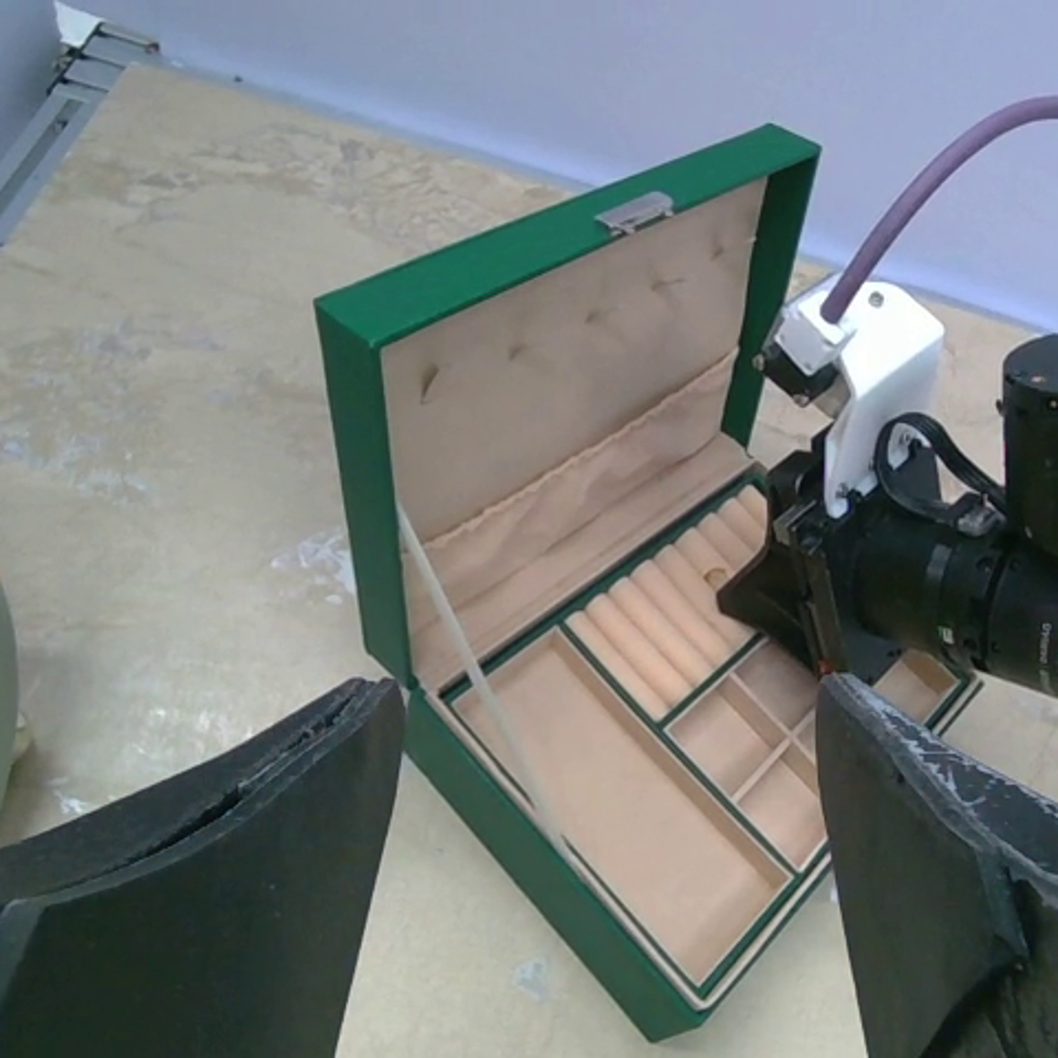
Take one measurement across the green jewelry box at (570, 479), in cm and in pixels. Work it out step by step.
Actual size ≈ 30.0 cm
Edge pixels: (566, 202), (577, 956)
Size in pixels = √((577 − 566)² + (956 − 202)²) = 754 px
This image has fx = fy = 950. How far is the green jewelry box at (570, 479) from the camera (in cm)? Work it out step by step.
Distance from the camera = focal length × actual size ÷ size in pixels = 950 × 30.0 ÷ 754 = 37.8 cm
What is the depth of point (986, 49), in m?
0.619
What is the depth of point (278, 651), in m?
0.437
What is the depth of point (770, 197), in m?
0.418
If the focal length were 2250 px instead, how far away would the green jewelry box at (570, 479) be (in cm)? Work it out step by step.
Distance from the camera = focal length × actual size ÷ size in pixels = 2250 × 30.0 ÷ 754 = 89.5 cm
